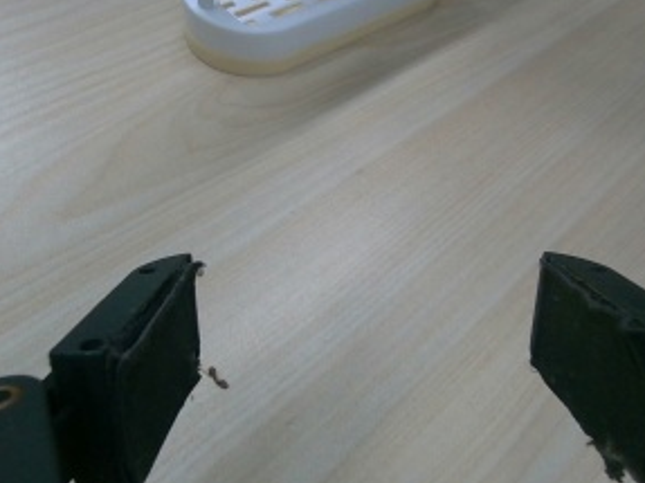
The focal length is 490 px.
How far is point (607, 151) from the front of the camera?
0.802 ft

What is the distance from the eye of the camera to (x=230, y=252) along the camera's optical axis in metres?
0.184

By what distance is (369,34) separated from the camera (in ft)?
0.889

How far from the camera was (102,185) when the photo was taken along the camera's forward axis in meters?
0.193

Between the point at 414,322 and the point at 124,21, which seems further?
the point at 124,21

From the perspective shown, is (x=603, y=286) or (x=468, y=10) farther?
(x=468, y=10)

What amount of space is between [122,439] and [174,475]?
90 millimetres

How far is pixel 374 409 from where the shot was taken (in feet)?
0.521

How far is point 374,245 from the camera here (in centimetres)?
19.4

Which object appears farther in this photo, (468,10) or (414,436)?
(468,10)

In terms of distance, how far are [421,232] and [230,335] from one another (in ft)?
0.288

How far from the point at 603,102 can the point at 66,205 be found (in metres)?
0.272

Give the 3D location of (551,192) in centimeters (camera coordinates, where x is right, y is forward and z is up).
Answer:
(10.6, 22.4, 2.3)

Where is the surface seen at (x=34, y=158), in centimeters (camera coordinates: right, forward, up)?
(-11.5, 19.6, 3.3)

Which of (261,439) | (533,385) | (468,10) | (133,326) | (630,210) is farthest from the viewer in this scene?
(468,10)

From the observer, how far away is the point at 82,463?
65 millimetres

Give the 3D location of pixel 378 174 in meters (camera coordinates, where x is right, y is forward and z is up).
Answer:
(0.025, 0.215, 0.030)

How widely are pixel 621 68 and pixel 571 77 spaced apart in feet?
0.125

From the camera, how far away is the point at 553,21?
305 millimetres

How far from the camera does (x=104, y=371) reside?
0.061 meters

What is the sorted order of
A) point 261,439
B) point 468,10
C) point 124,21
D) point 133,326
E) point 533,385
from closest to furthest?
1. point 133,326
2. point 261,439
3. point 533,385
4. point 124,21
5. point 468,10

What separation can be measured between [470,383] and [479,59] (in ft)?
0.615

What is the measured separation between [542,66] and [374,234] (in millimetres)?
164
